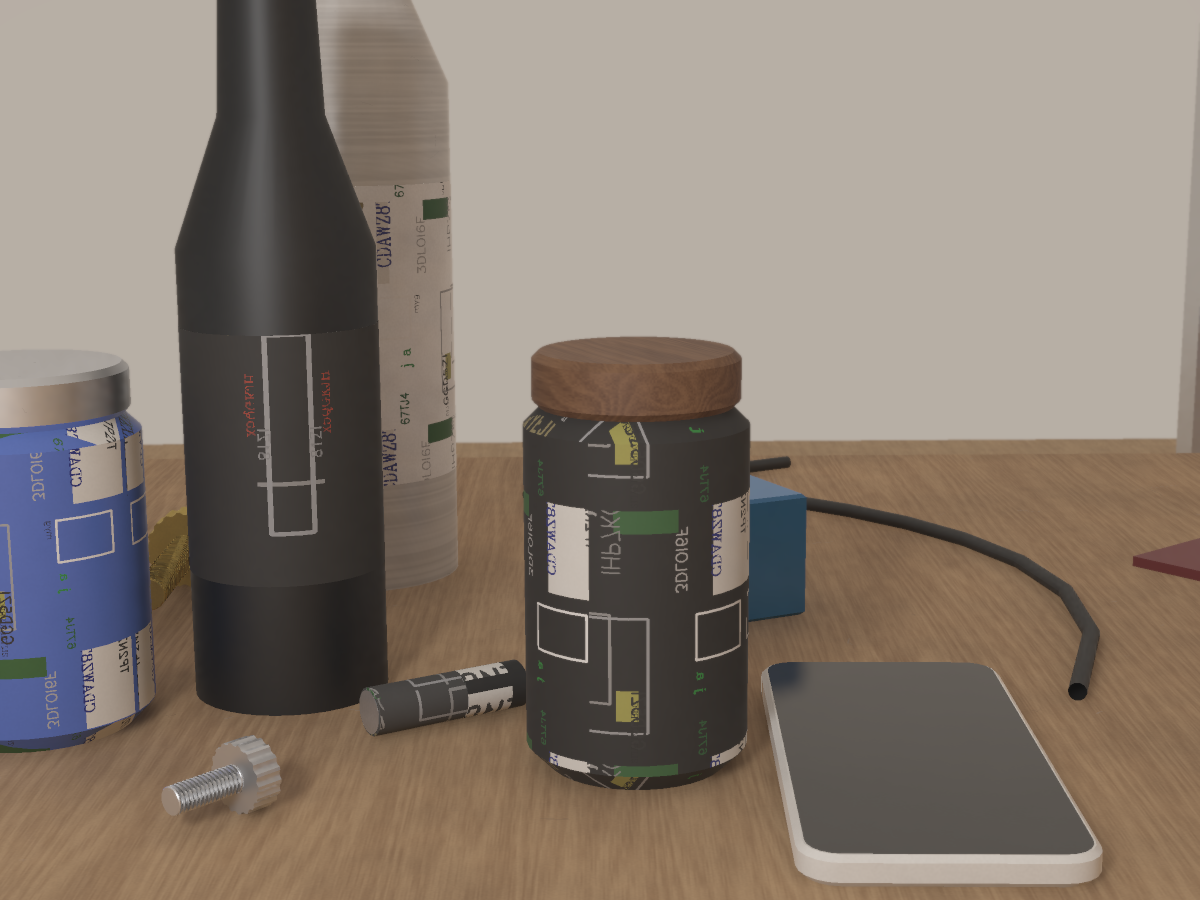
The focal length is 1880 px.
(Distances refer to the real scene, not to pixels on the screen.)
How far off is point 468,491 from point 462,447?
427.5 cm

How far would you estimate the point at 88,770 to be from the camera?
521 mm

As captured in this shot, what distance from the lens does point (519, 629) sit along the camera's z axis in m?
0.652

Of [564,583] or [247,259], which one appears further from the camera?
[247,259]

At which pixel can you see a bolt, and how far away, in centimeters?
[230, 780], 48.3 centimeters

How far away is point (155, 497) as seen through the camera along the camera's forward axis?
33.90 inches

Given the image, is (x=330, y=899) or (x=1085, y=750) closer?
(x=330, y=899)

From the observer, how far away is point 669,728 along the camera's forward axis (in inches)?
19.51

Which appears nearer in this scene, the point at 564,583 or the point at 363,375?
the point at 564,583

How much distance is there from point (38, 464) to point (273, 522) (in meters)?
0.071

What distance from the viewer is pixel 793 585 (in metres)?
0.663

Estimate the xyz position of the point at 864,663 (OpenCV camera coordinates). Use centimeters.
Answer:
(8.2, 6.6, 58.5)

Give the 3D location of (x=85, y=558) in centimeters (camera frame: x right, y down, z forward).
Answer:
(-14.4, 3.0, 52.7)

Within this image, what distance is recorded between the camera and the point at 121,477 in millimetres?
535

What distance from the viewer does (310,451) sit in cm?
55.1

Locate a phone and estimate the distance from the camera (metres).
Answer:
(919, 779), 0.488 metres

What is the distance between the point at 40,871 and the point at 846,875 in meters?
0.194

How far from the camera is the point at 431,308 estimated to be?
69.6 centimetres

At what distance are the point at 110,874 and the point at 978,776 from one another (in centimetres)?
22.1
